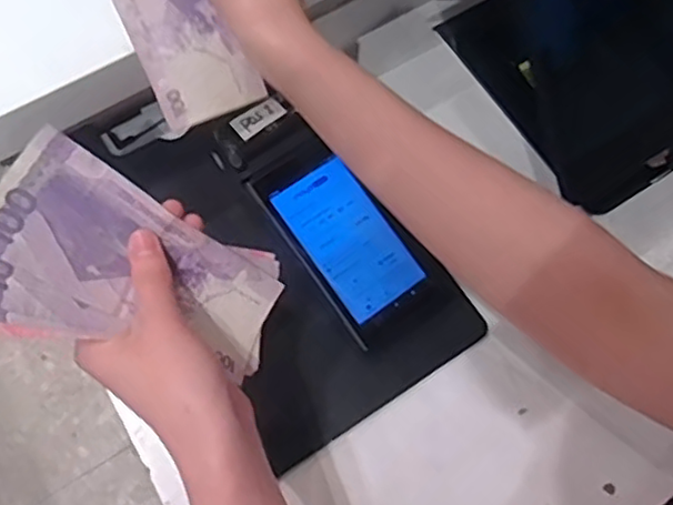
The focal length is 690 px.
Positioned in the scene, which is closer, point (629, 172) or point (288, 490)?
point (288, 490)

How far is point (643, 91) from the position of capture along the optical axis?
564 millimetres

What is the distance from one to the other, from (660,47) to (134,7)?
0.42 meters

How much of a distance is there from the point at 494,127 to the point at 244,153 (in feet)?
0.72

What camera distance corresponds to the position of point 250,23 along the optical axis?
0.36 metres

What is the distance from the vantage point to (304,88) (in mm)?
367

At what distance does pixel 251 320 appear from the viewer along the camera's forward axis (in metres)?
0.40

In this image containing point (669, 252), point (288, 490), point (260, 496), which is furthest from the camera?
point (669, 252)

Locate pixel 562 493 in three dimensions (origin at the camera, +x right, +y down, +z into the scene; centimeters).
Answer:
(15.4, 16.4, 48.4)

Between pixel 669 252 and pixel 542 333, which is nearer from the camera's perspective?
pixel 542 333

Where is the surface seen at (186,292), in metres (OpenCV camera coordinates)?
(-0.082, 0.022, 0.379)

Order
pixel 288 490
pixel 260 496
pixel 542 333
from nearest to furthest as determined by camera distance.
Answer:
pixel 260 496, pixel 542 333, pixel 288 490

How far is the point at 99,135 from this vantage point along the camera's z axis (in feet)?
1.83

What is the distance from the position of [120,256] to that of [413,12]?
1.277 feet

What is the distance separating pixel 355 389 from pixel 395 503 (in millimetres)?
80

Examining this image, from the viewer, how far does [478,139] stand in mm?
587

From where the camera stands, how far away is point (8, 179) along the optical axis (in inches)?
12.72

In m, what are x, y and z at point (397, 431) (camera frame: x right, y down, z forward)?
(0.042, 0.126, 0.495)

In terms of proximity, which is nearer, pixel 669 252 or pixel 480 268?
pixel 480 268

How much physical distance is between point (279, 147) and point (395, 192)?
15.8cm

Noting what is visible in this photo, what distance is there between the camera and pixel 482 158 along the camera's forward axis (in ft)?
1.23

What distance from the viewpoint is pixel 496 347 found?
19.99 inches

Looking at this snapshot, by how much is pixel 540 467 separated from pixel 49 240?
14.01 inches
